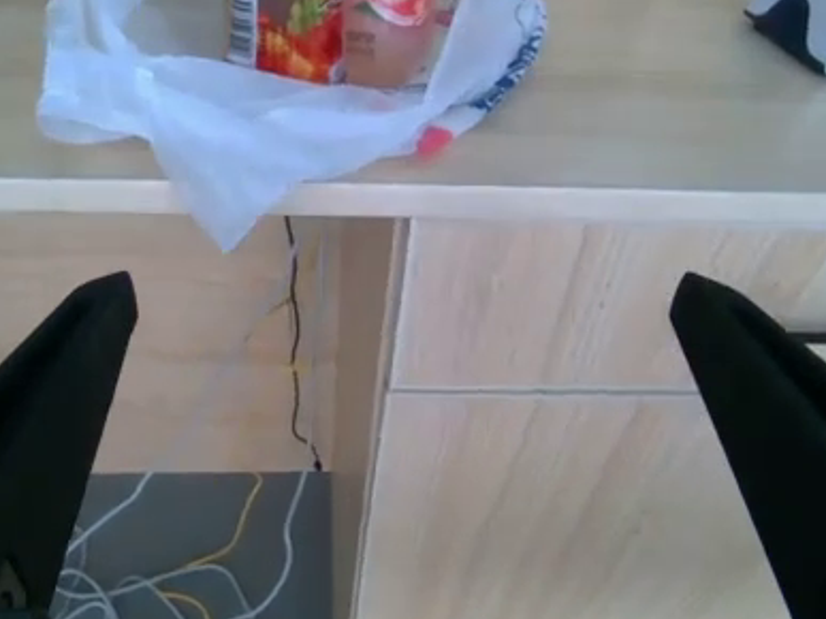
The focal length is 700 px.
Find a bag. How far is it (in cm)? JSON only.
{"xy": [231, 118], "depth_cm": 28.1}
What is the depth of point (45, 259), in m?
0.90
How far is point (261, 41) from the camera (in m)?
0.33
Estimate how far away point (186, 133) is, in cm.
27.6
